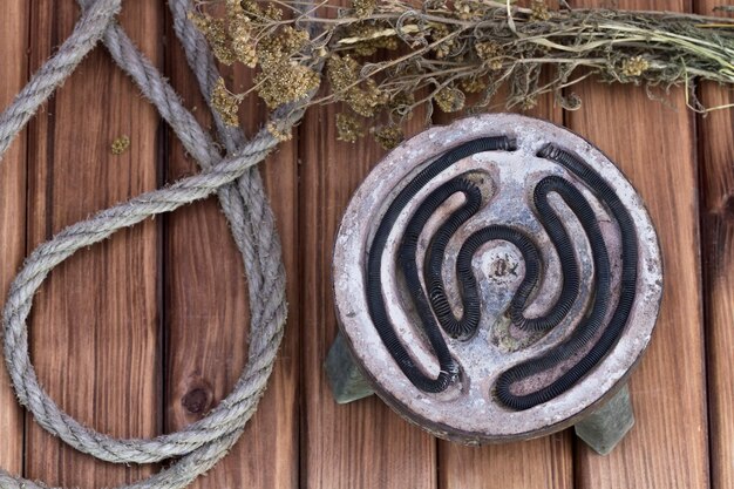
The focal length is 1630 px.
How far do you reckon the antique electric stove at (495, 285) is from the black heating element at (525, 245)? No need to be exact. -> approx. 27 mm
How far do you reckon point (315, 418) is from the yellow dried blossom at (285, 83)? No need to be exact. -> approx. 213 mm
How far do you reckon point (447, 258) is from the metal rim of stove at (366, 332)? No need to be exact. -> approx. 60 mm
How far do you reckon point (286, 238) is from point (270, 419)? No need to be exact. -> approx. 111 mm
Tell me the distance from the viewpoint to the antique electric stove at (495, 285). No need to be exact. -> approx. 877 mm
